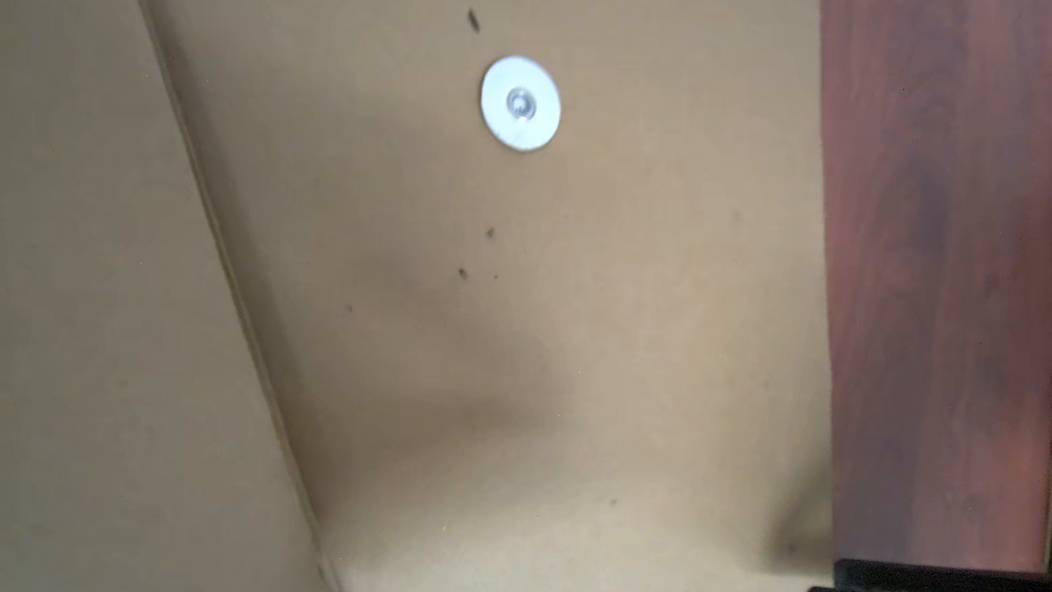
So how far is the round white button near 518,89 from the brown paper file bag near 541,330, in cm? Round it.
roughly 7 cm
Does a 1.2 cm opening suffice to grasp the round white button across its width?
Nope
